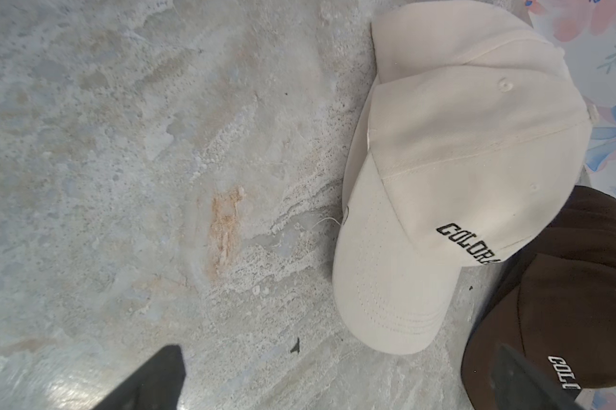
Robot, how far are your fingertips from the brown cap, in inches? No need to be exact. Tell me briefly.
Around 15 inches, I'd say.

